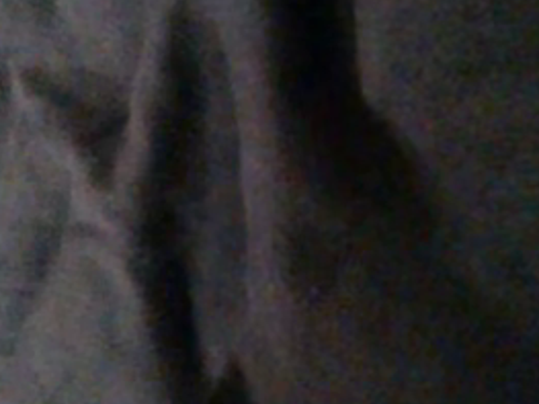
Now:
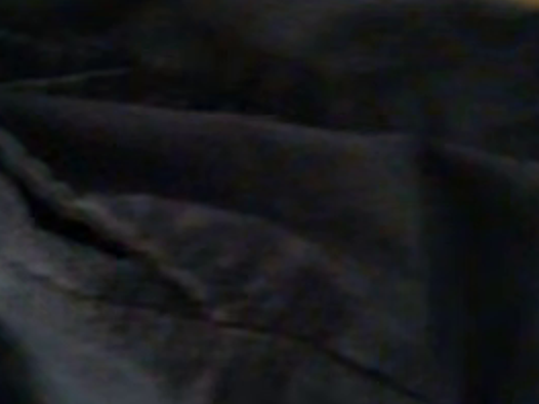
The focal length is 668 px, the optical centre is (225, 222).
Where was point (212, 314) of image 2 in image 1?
moved
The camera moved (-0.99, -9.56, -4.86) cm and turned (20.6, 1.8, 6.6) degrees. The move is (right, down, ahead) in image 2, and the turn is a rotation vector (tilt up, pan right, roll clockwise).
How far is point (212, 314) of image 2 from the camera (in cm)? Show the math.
Same point in image 1: it moved, so can't triangulate
Depth by eye ≈ 10.7 cm
